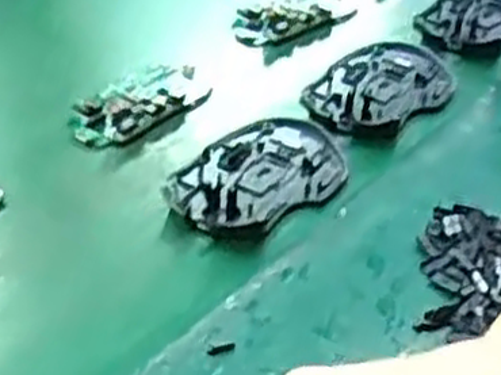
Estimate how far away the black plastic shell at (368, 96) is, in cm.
60.5
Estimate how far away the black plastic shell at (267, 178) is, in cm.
52.4
